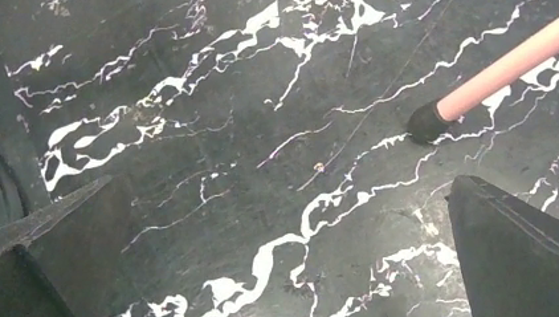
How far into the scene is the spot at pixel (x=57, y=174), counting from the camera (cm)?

38.8

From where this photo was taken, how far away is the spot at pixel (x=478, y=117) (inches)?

13.4

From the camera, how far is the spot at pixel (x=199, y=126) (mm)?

376

